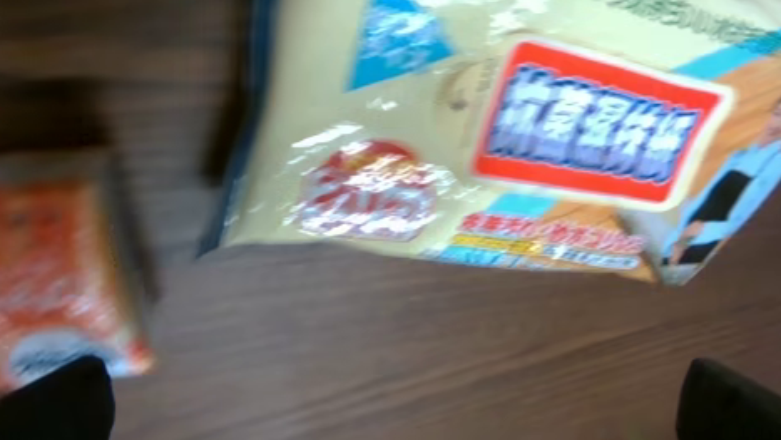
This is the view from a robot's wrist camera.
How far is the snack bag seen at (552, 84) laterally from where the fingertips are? 5.0 cm to the right or so.
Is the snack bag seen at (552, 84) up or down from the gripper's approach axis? Move up.
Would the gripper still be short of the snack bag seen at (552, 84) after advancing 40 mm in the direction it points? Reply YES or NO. YES.
